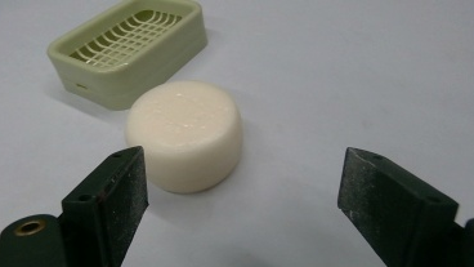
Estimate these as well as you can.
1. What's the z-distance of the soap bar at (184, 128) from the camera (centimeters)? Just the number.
14.4
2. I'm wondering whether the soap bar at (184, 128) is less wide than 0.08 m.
yes
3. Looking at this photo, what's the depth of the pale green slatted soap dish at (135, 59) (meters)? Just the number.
0.197
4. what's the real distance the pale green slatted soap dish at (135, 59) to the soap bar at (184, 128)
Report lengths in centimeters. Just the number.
8.6
